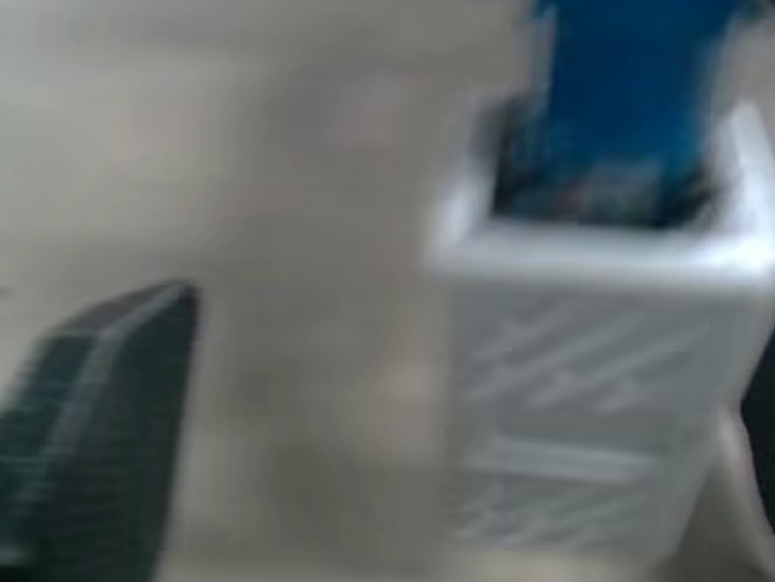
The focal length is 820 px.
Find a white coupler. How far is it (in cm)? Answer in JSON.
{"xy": [611, 344], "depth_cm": 7.3}
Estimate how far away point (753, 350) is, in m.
0.08
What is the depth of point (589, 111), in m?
0.07
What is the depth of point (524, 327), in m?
0.07
